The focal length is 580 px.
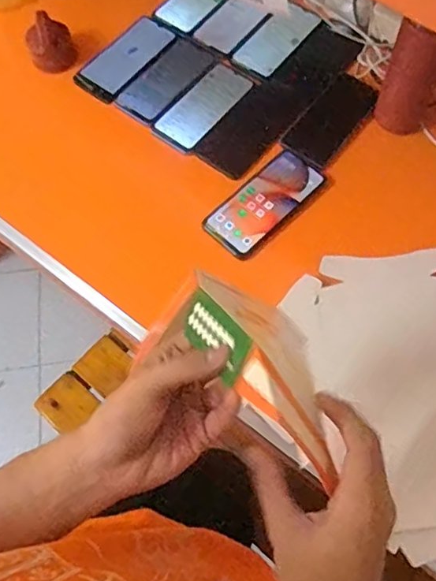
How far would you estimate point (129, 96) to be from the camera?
2.737ft

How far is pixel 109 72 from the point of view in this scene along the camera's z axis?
84.7 centimetres

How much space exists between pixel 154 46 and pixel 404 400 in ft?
2.012

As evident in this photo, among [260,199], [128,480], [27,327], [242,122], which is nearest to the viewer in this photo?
[128,480]

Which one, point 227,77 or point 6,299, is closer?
point 227,77

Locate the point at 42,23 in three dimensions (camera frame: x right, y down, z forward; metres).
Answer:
(-0.247, -0.377, 0.832)

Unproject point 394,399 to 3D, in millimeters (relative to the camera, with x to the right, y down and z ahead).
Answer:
(209, 128, 670)

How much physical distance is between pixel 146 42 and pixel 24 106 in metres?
0.558

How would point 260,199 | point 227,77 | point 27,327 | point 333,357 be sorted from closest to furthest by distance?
point 333,357 < point 260,199 < point 227,77 < point 27,327

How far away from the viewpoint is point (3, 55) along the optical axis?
1236 millimetres

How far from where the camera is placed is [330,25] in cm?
87.7

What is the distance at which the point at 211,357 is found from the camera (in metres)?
0.360

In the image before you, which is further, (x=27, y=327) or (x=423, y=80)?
(x=27, y=327)

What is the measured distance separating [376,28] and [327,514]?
746 millimetres

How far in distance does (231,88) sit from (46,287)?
950 millimetres

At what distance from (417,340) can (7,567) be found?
518 millimetres

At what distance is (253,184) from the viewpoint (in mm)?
770

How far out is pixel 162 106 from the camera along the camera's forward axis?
831 mm

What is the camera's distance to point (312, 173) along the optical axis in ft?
2.539

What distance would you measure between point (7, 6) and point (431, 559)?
965 millimetres

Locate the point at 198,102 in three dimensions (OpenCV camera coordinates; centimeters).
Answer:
(-2.7, -26.6, 82.4)

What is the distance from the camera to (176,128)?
812mm

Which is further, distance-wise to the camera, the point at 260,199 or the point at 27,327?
the point at 27,327
